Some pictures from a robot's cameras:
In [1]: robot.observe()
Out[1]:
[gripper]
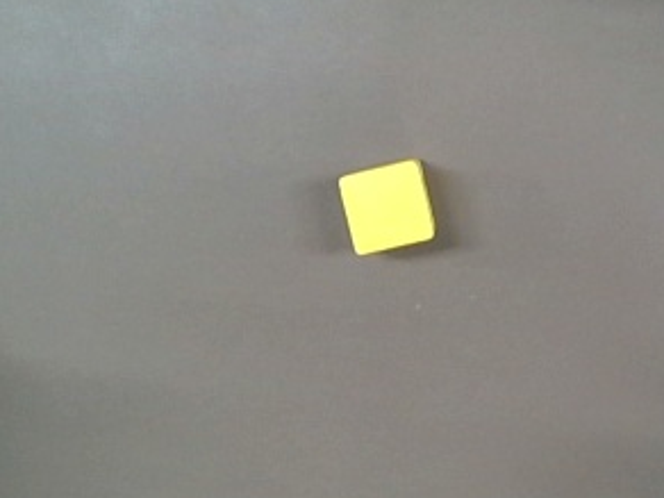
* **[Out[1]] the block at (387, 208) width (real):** 5.4 cm.
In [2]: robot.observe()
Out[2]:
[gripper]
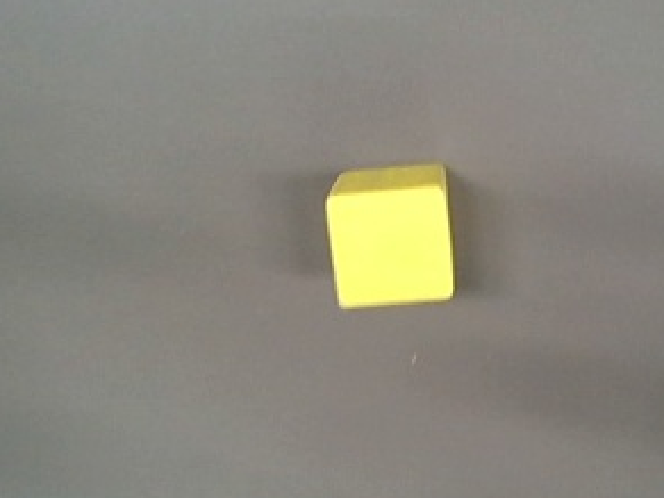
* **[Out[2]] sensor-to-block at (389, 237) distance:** 36.9 cm.
